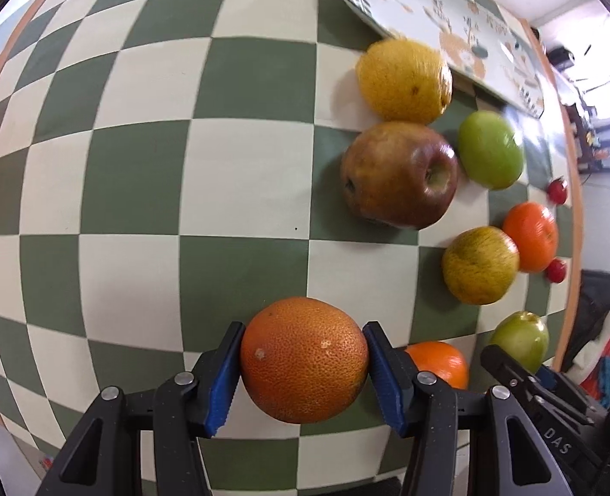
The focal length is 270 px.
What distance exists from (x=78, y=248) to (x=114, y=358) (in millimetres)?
81

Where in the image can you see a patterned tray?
(442, 29)

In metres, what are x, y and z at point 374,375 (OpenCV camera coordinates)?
(0.028, 0.050, 0.093)

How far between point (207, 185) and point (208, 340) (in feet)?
0.317

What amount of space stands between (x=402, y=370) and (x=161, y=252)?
14.4cm

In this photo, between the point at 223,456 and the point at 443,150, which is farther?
the point at 223,456

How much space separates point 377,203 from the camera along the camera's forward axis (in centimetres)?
12.7

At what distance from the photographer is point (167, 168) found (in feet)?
0.472

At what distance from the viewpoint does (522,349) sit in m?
0.132

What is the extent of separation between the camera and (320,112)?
0.527 feet

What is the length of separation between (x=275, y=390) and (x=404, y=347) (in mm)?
130

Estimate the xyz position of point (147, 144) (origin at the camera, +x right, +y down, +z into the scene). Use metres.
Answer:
(-0.102, -0.069, 0.140)

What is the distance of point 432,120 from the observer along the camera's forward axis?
0.137 m

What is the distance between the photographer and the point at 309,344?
0.086 metres

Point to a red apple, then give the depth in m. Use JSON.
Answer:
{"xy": [399, 174], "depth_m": 0.116}

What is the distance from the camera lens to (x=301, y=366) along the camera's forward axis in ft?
0.273

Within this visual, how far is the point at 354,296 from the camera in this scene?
0.169 metres

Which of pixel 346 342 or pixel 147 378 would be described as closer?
pixel 346 342

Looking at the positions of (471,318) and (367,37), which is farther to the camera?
(471,318)
